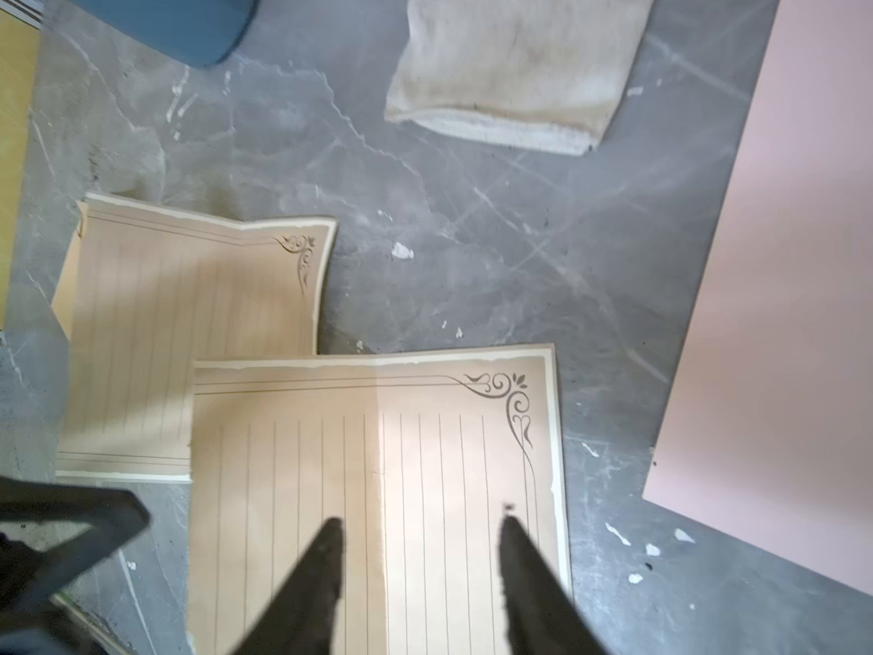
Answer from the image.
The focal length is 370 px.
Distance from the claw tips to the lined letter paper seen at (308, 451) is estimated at 15.9 centimetres.
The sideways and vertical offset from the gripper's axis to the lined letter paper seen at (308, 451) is 6.8 centimetres left and 8.5 centimetres down.
